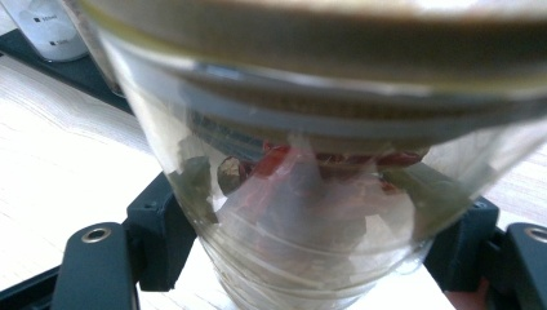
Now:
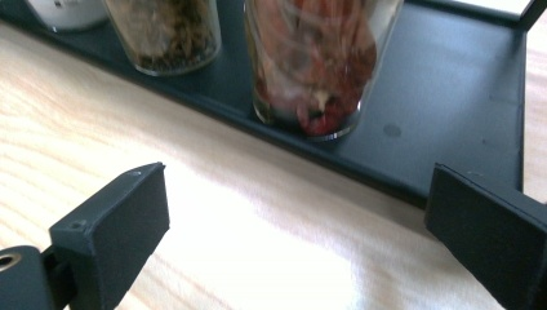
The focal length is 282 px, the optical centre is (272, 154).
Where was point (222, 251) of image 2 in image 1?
hidden
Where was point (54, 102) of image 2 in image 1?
[51, 120]
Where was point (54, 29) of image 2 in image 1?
[50, 61]
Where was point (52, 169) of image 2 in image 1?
[52, 171]
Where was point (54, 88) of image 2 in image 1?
[51, 109]
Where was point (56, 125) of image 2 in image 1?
[53, 138]
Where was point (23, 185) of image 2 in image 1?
[32, 182]
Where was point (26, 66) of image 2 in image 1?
[28, 91]
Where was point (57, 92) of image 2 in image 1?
[53, 112]
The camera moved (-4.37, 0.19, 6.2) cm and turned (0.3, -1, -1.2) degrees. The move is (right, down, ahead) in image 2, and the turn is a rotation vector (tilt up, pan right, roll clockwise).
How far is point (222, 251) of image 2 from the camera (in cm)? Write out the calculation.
In image 1: hidden, so can't triangulate
Depth by eye ≈ 12.1 cm
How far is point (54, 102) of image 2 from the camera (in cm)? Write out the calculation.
In image 1: (51, 120)
Lens distortion: small
Corrected for the turn = (51, 120) rotated by (-0.3, 1, 1.2) degrees = (60, 117)
Shift in y = 117 − 102 = 15 px
Pixels from centre = 117 − 154 = -37 px
Depth = (focal length × move down − pixels from centre × move ahead) / shift = (282 × 0.19 − (-37) × 6.2) / 15 = (53.58 − (-229.4)) / 15 = 282.98 / 15 = 18.9 cm
